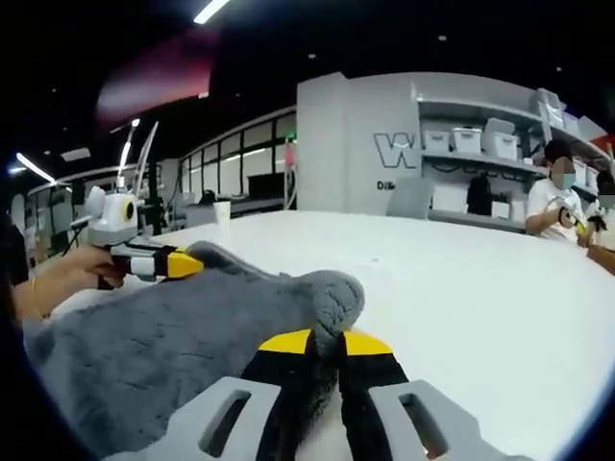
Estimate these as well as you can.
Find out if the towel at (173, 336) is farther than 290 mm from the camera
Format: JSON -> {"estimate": false}
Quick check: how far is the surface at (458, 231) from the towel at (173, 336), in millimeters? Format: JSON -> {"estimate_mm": 781}
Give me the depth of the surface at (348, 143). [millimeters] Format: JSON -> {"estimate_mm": 2514}
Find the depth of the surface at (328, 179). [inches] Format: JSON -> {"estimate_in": 102.1}
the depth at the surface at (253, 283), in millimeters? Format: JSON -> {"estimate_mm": 201}
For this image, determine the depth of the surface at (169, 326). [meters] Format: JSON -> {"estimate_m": 0.129}
